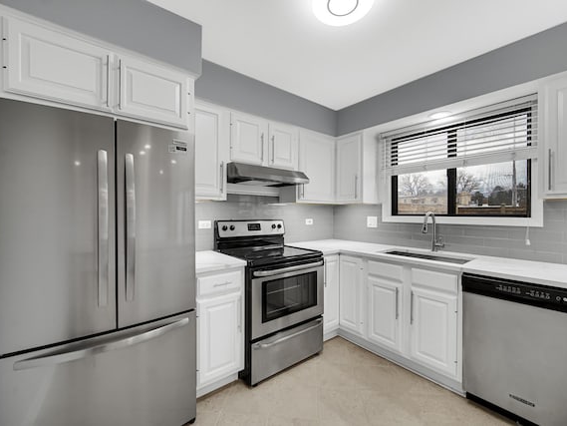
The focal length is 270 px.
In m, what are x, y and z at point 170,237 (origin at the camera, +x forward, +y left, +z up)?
(1.66, 0.67, -0.15)

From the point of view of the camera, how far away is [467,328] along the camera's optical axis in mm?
1907

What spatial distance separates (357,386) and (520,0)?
2785 millimetres

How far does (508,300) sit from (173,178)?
7.39ft

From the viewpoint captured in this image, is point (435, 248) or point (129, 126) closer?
point (129, 126)

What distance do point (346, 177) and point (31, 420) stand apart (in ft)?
10.1

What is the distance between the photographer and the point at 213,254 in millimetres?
2445

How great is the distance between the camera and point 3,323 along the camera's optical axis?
1.24 m

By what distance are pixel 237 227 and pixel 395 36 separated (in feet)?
6.73

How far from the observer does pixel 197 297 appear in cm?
191

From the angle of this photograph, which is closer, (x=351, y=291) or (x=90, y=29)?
(x=90, y=29)

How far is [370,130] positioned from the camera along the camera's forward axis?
9.99 feet

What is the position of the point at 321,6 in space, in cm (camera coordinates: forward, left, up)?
(158, -22, 120)

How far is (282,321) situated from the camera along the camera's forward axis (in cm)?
231

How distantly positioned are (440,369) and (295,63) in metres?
2.73

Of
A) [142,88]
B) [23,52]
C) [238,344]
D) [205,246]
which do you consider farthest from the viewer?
[205,246]

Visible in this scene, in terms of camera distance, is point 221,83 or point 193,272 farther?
point 221,83

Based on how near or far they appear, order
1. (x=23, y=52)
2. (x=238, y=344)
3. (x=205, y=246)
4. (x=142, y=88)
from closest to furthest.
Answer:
(x=23, y=52), (x=142, y=88), (x=238, y=344), (x=205, y=246)

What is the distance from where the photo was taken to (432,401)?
1939 millimetres

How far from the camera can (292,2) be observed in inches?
65.0

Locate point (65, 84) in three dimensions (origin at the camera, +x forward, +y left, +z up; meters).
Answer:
(1.47, 1.14, 0.67)

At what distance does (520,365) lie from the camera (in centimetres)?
167

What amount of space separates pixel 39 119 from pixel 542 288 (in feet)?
9.28
